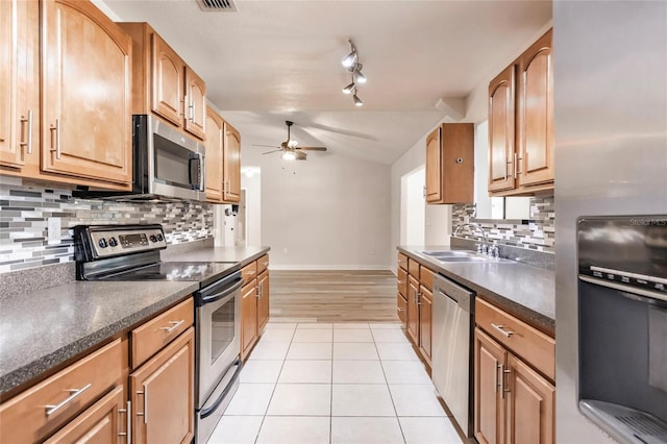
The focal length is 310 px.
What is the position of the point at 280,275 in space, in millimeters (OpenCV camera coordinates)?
(-1124, 1146, 6590)

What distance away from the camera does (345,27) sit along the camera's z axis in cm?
195

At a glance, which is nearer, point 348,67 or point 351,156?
point 348,67

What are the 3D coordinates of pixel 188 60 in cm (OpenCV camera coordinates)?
(-111, -123, 236)

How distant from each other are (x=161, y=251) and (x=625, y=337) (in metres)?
2.65

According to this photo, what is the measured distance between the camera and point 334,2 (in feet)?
5.69

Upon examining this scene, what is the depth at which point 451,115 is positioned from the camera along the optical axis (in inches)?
124

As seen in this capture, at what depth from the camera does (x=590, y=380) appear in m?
0.72

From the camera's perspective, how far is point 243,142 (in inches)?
271

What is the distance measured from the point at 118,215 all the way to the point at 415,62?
7.76 feet

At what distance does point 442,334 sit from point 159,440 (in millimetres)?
1591

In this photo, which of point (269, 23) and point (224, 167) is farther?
point (224, 167)

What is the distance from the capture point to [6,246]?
1.27 metres

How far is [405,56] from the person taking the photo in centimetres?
229

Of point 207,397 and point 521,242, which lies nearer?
point 207,397

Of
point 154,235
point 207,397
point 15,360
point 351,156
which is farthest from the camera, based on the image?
point 351,156

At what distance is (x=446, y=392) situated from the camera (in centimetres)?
188

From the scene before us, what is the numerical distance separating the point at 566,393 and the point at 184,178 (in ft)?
6.89

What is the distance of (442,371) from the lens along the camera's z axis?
1.96m

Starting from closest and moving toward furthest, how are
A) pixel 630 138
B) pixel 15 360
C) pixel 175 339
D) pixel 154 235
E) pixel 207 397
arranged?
pixel 630 138 → pixel 15 360 → pixel 175 339 → pixel 207 397 → pixel 154 235

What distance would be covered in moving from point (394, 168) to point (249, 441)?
6.14 meters

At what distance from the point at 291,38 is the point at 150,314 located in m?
1.86

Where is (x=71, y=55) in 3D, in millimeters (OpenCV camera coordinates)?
(-1039, -659, 1224)
